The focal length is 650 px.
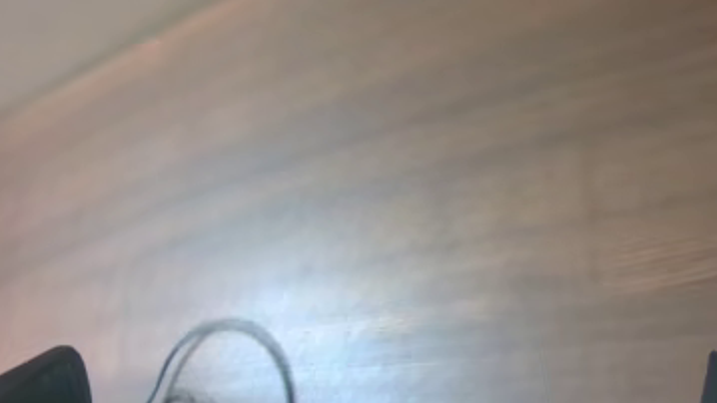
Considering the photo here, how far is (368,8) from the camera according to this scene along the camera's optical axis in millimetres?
570

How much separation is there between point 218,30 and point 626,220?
47.9cm

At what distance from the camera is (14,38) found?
78.6 centimetres

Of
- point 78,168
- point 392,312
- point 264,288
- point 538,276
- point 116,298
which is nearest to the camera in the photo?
point 538,276

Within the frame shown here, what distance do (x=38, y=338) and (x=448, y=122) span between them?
495mm

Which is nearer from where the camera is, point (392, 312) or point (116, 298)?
point (392, 312)

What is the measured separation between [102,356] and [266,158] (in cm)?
24.4

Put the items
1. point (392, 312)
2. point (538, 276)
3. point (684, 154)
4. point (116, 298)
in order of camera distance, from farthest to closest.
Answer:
point (116, 298)
point (392, 312)
point (538, 276)
point (684, 154)

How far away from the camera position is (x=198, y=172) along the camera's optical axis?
635 mm

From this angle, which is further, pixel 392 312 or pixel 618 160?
pixel 392 312

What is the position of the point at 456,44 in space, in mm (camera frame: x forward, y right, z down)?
(500, 78, -124)

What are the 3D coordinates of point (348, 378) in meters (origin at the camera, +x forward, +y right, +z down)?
(0.468, -0.006, 0.123)

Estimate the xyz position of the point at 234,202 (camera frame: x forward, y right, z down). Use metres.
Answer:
(0.593, -0.110, 0.000)

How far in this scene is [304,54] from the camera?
0.60 meters

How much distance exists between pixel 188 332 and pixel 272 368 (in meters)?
0.10

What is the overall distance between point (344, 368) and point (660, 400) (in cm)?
21.3

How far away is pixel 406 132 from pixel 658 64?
0.624 feet

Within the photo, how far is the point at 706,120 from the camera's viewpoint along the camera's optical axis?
1.222 ft

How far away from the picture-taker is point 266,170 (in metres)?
0.58

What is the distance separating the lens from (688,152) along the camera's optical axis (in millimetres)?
374

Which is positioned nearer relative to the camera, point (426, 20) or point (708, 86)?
point (708, 86)

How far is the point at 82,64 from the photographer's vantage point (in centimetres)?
82.8

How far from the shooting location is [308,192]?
545 mm
